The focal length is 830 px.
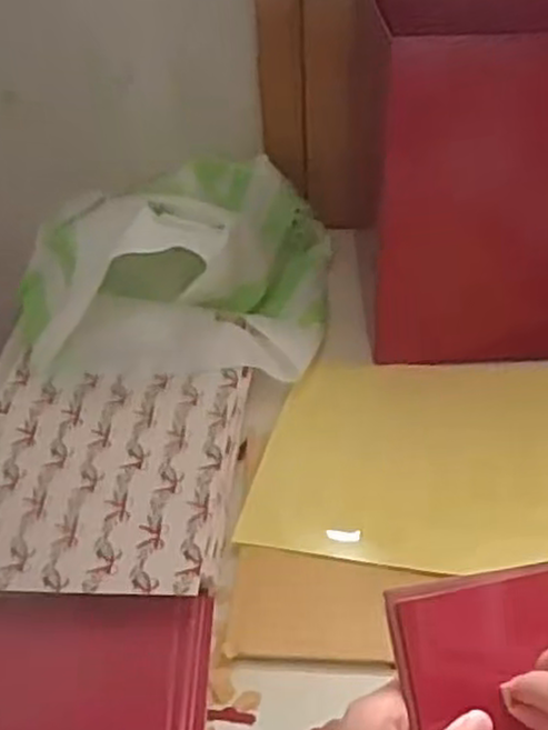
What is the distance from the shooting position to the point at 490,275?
0.782 meters

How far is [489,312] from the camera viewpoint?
0.784 meters

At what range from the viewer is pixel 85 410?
0.590 meters

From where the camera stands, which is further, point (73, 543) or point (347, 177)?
point (347, 177)

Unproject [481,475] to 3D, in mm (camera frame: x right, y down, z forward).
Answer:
(142, 76, 558)

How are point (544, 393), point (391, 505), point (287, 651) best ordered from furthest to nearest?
point (544, 393), point (391, 505), point (287, 651)

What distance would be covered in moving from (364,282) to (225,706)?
455mm

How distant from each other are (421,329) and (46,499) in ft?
1.349

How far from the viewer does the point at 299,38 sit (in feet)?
2.522

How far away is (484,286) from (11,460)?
0.459 metres

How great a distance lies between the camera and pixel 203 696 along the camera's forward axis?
426 millimetres

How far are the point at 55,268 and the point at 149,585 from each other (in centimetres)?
28.4

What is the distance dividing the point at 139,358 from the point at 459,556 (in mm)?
282

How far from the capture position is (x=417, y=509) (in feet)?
1.780

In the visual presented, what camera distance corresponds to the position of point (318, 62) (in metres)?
0.778

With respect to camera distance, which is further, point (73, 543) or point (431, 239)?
point (431, 239)

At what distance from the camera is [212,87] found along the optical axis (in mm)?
788

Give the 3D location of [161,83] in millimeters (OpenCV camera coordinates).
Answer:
(-102, -254, 796)

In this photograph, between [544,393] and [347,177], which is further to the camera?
[347,177]

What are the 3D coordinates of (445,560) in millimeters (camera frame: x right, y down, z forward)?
(108, 123, 508)

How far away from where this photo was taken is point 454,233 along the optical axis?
2.566ft

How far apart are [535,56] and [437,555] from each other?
1.530ft

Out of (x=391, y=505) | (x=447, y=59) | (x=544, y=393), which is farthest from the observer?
(x=447, y=59)
